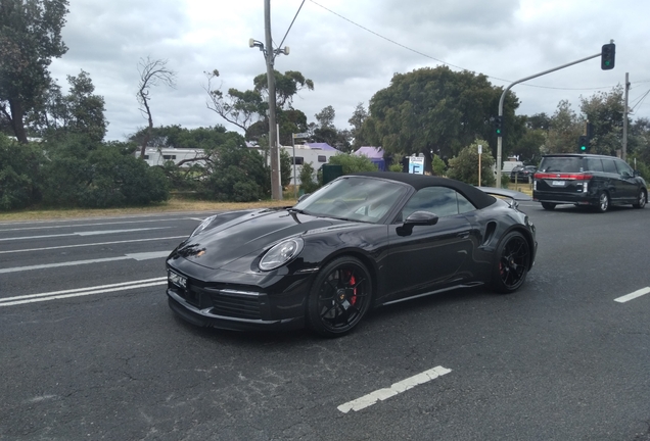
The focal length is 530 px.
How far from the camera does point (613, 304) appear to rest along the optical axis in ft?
18.7

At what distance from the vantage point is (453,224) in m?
5.42

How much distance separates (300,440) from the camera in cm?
288

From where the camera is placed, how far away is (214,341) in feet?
13.9

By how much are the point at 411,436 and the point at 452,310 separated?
2.52 meters

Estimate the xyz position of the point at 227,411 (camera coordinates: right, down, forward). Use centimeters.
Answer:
(-58, 114, 316)

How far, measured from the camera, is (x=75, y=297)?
221 inches

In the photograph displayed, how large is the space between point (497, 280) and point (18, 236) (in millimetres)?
9732

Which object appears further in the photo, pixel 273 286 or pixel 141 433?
pixel 273 286

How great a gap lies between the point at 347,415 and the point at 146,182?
690 inches

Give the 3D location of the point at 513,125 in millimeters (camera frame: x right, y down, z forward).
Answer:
(16944, -8587, 47812)

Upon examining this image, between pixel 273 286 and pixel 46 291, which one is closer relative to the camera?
pixel 273 286

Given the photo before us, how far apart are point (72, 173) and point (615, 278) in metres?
16.7

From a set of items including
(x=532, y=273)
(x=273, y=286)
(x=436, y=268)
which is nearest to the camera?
(x=273, y=286)

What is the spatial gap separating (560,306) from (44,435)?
482cm

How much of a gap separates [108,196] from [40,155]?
257 cm

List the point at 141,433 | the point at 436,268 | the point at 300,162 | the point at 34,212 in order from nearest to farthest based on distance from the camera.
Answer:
the point at 141,433 < the point at 436,268 < the point at 34,212 < the point at 300,162

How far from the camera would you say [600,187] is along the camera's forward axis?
51.4ft

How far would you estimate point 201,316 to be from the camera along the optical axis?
4160 mm

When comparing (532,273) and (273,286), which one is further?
(532,273)

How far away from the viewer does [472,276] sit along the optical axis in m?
5.59

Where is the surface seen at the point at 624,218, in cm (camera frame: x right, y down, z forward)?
(796, -4, 1412)

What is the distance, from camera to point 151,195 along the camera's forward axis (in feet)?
63.5
